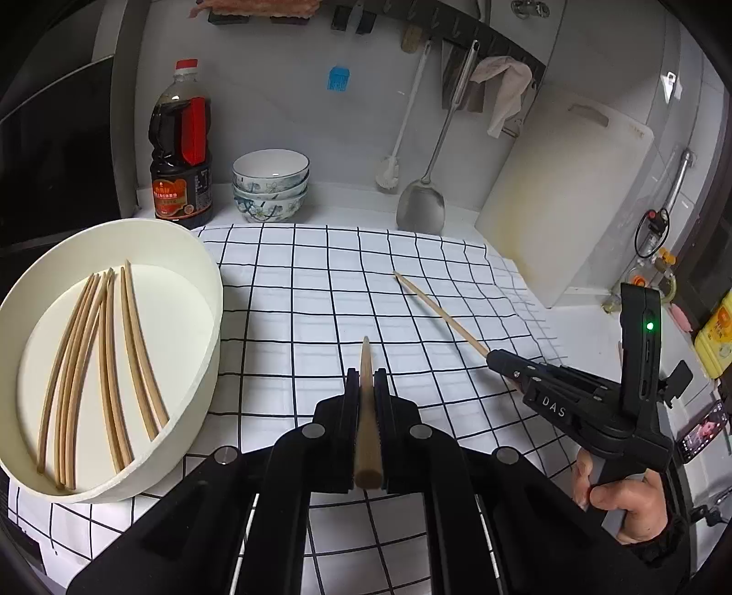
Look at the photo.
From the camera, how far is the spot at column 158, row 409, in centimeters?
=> 15.7 centimeters
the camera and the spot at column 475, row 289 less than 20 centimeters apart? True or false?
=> false
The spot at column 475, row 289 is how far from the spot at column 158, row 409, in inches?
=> 16.9 inches
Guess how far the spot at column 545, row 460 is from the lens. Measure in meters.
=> 0.227 meters
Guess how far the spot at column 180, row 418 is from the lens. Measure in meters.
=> 0.119 meters
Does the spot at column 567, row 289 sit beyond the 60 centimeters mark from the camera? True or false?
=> false
